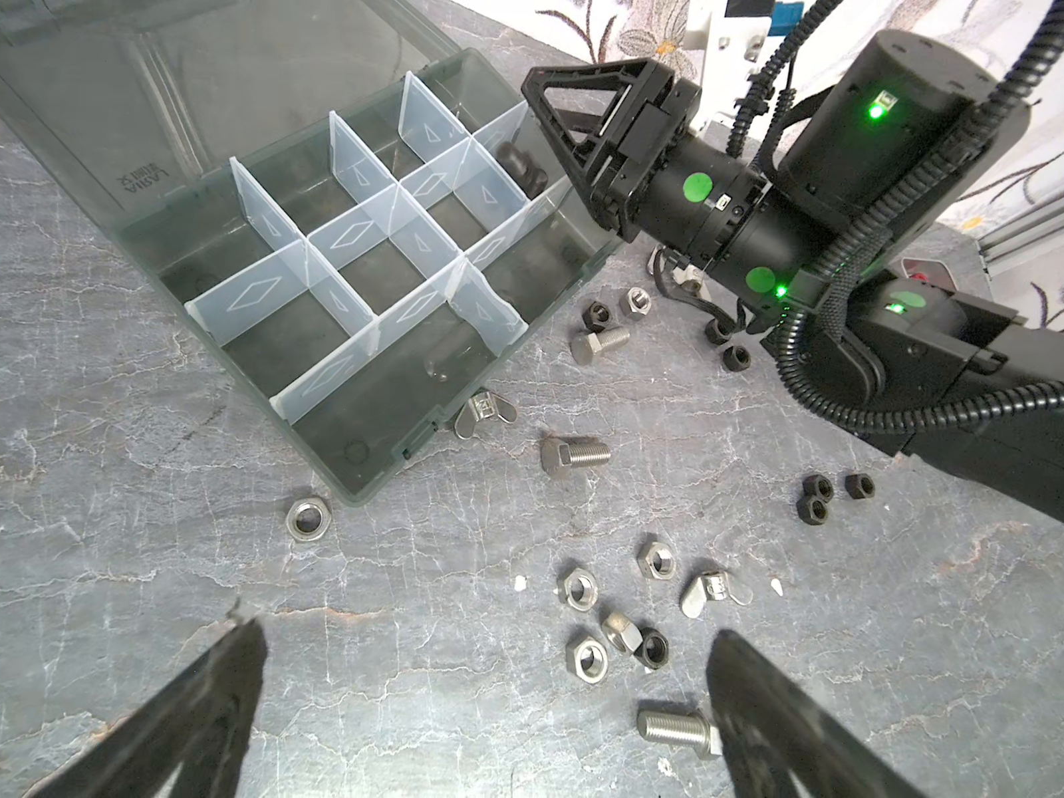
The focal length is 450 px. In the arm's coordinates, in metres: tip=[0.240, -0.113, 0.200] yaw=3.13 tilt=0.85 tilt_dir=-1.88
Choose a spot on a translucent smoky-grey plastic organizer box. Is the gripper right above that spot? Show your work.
Translucent smoky-grey plastic organizer box: at (413, 253)
Going straight down, the gripper lands at: (377, 592)
Gap right in the picture ≈ 0.010 m
Gap up in the picture ≈ 0.217 m
Picture right, in the arm's axes = (cos(yaw), sin(yaw)) = (cos(3.13), sin(3.13)) = (-1.000, 0.012)
Picture up, in the arm's axes = (-sin(yaw), cos(yaw)) = (-0.012, -1.000)
Move = gap right × picture right + gap up × picture up = 0.010 × (-1.000, 0.012) + 0.217 × (-0.012, -1.000) = (-0.013, -0.217) m
Target = tip + move = (0.240, -0.113) + (-0.013, -0.217) = (0.227, -0.330) m
Length of the move = √((-0.013)² + (-0.217)²) = 0.217 m
Lined up (within 0.02 m)? 0.217 ≥ 0.02, so no
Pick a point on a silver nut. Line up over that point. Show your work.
Silver nut: at (622, 633)
Going straight down, the gripper lands at: (377, 592)
Gap right in the picture ≈ 0.151 m
Gap up in the picture ≈ -0.025 m
Picture right, in the arm's axes = (cos(yaw), sin(yaw)) = (cos(3.13), sin(3.13)) = (-1.000, 0.012)
Picture up, in the arm's axes = (-sin(yaw), cos(yaw)) = (-0.012, -1.000)
Move = gap right × picture right + gap up × picture up = 0.151 × (-1.000, 0.012) + (-0.025) × (-0.012, -1.000) = (-0.151, 0.027) m
Target = tip + move = (0.240, -0.113) + (-0.151, 0.027) = (0.089, -0.086) m
Length of the move = √((-0.151)² + 0.027²) = 0.153 m
Lined up to begin with (within 0.02 m)? 0.153 ≥ 0.02, so no
